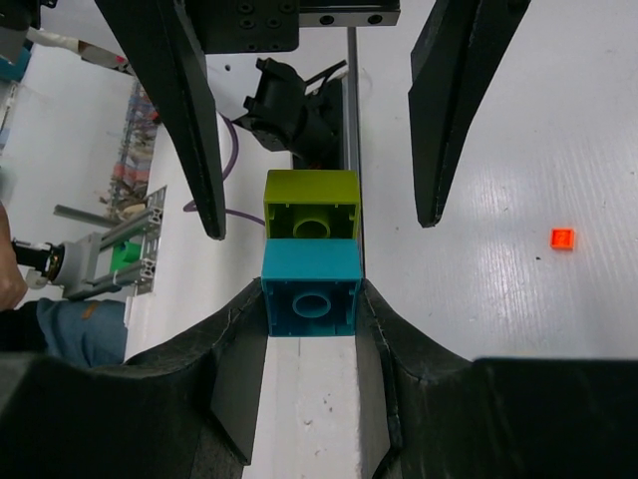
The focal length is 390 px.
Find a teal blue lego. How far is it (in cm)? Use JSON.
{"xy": [311, 276], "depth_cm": 12.3}
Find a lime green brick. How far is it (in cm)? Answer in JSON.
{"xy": [309, 204], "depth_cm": 12.8}
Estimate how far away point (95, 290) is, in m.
0.911
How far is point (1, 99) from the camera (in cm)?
188.3
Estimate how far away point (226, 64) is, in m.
0.405
